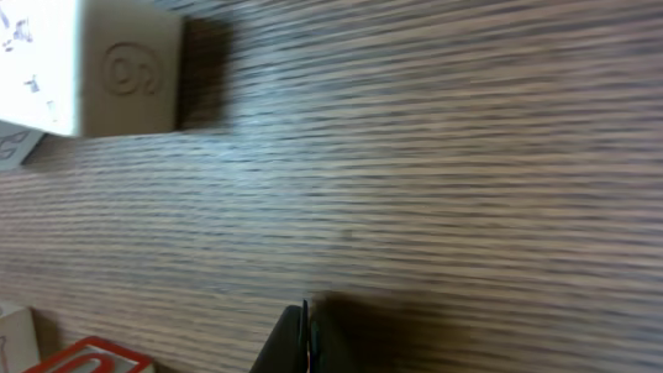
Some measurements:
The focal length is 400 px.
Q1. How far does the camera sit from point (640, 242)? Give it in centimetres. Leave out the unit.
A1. 7.2

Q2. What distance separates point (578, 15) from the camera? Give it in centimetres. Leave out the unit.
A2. 7.0

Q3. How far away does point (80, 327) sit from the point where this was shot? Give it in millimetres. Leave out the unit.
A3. 132

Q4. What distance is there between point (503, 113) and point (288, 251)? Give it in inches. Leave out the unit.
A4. 2.2

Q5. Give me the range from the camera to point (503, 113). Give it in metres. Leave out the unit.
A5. 0.076

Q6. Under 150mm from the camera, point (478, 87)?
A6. Yep.

